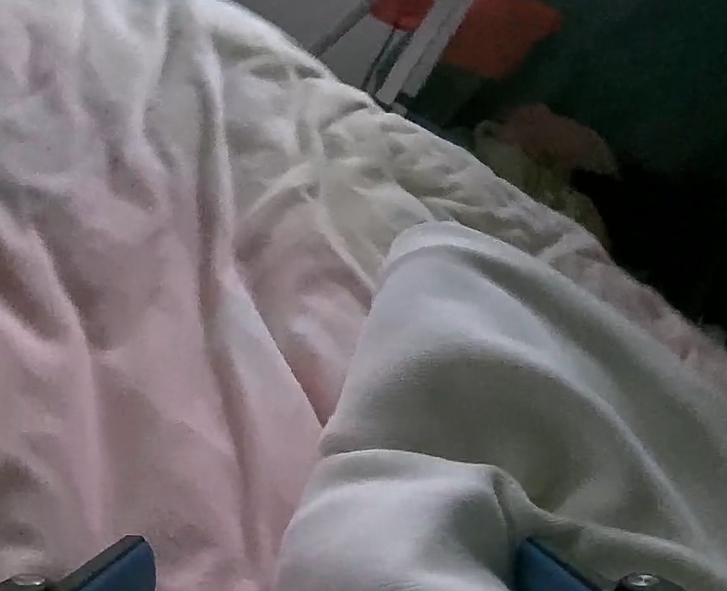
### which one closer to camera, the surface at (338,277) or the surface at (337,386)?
The surface at (337,386).

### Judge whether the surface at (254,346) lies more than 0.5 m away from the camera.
No.

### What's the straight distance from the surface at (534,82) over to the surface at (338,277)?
1.251 m.

